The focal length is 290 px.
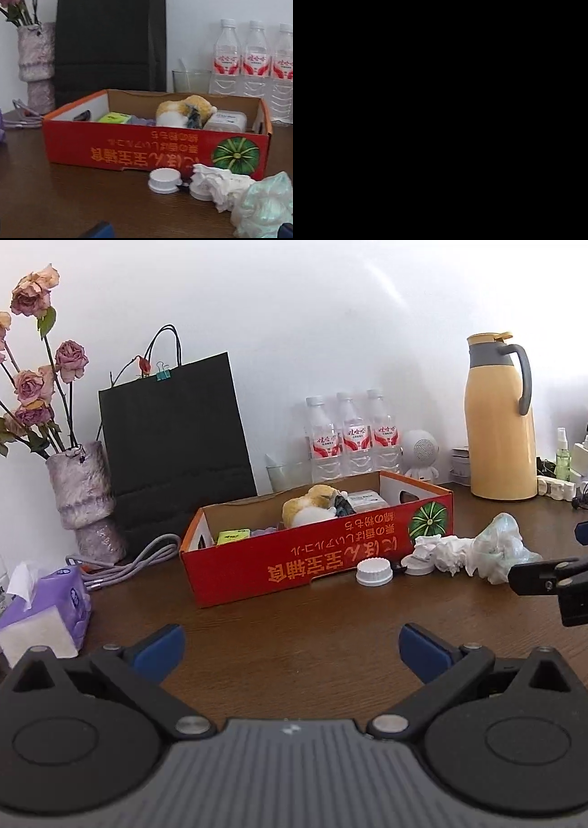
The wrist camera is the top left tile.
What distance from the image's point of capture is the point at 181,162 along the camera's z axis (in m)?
0.355

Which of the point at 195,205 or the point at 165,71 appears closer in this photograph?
the point at 195,205

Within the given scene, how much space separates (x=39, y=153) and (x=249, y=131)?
15.27 inches

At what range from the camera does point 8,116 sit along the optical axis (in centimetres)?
74.1

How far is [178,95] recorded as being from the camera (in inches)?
22.03

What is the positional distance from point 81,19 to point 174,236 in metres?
0.524

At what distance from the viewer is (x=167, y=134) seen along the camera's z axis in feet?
1.147

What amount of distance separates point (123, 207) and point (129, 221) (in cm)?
2.8

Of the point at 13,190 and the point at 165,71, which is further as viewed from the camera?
the point at 165,71

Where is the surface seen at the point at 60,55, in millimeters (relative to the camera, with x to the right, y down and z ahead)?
(-207, -153, 655)

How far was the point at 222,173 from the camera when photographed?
0.973 ft

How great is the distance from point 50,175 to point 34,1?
0.456m

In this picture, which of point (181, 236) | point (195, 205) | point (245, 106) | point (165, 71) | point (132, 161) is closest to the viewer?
point (181, 236)

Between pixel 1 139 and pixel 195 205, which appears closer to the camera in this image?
pixel 195 205

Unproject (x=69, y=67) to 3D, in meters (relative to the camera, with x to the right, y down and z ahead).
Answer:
(-0.183, -0.121, 0.653)

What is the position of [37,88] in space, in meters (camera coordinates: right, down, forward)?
(-0.285, -0.085, 0.712)

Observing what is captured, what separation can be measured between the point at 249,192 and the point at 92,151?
9.15 inches

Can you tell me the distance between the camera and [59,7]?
629 millimetres

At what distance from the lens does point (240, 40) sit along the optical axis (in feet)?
1.889

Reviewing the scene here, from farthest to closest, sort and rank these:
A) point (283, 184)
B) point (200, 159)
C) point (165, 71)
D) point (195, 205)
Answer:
point (165, 71), point (200, 159), point (195, 205), point (283, 184)

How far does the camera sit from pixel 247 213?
8.84 inches

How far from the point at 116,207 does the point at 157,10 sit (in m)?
0.440

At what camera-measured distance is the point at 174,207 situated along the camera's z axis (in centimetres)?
30.2
